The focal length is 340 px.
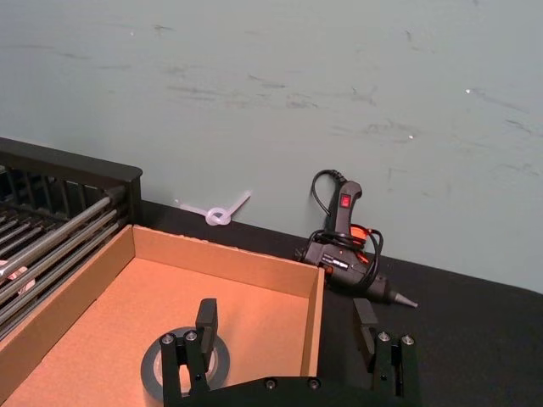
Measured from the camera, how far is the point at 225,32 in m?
0.329

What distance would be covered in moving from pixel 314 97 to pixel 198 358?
0.888 feet

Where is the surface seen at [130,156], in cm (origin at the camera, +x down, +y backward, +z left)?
(-6.7, -43.0, 18.5)

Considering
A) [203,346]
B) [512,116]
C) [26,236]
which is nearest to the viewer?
[203,346]

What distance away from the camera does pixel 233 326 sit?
0.294 meters

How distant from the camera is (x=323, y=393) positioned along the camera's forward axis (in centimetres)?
11.4

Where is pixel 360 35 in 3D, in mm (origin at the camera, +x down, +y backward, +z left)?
(-157, -301, -79)

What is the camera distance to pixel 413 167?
34.4 centimetres

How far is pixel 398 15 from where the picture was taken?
11.29 inches

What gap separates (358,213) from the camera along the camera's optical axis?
15.17 inches

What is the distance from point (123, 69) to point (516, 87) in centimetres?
39.5

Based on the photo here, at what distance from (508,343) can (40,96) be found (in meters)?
0.598

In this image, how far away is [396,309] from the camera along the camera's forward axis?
1.103 feet

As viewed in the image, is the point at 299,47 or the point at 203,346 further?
the point at 299,47

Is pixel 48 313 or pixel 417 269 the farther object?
pixel 417 269

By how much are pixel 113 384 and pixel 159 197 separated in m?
0.259

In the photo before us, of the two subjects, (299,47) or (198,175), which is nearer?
(299,47)

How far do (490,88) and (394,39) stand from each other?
0.317 feet

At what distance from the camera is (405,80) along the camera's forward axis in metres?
0.309

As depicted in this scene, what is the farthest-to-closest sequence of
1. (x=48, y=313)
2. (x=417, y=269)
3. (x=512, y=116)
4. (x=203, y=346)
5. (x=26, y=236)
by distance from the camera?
(x=417, y=269)
(x=26, y=236)
(x=512, y=116)
(x=48, y=313)
(x=203, y=346)

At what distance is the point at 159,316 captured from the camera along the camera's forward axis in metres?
0.293

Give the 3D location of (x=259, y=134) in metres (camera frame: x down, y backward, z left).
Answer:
(-0.082, -0.370, 0.016)

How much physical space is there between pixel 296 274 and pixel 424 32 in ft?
0.804
